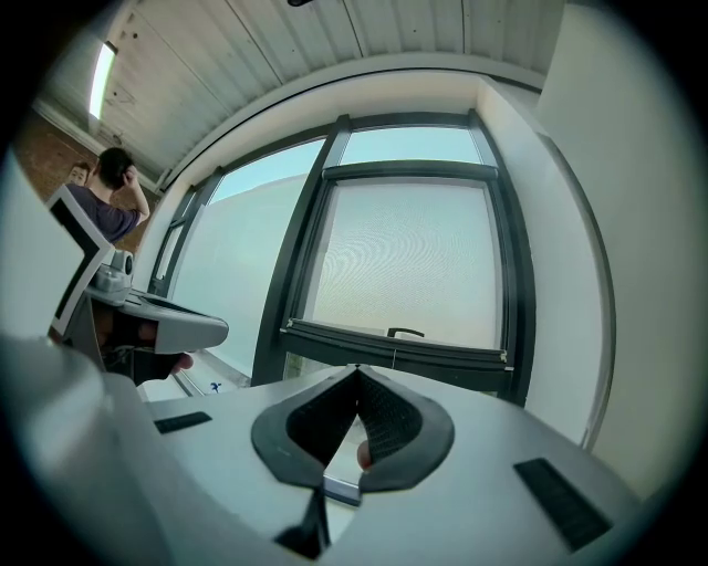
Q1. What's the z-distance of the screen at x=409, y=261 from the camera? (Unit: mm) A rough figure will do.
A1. 642

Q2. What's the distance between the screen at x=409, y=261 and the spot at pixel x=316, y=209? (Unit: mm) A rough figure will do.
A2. 484

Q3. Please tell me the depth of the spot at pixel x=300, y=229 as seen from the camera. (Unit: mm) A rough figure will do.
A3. 688

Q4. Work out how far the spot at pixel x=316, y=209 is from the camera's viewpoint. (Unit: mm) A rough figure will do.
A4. 733

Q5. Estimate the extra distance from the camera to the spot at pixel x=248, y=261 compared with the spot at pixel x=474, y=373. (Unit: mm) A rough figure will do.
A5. 454

